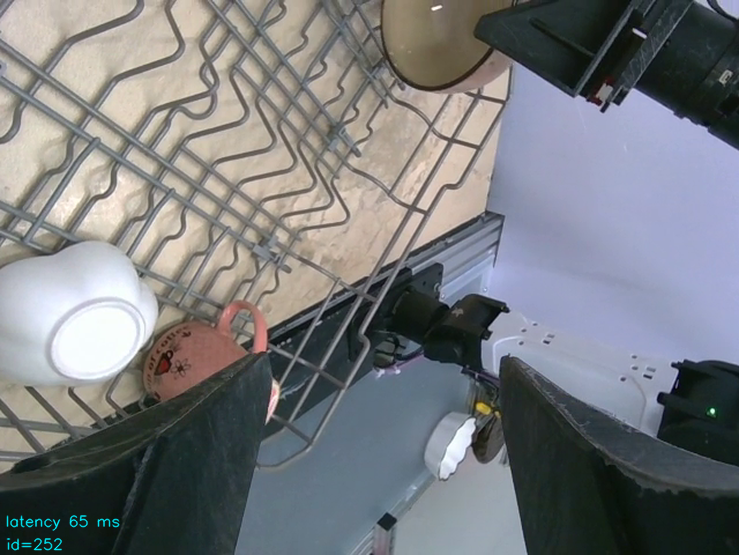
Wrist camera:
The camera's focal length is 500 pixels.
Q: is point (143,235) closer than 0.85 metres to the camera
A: yes
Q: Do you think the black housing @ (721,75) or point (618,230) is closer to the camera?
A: the black housing @ (721,75)
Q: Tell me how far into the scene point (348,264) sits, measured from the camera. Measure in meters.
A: 0.558 metres
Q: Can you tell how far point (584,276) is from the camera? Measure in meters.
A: 0.789 metres
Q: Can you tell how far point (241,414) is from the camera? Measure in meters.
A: 0.123 metres
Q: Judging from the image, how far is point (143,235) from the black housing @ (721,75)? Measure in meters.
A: 0.377 metres
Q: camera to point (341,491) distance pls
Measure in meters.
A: 0.747 metres
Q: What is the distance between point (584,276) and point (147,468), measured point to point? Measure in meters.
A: 0.809 metres
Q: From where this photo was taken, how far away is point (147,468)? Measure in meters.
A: 0.079 metres
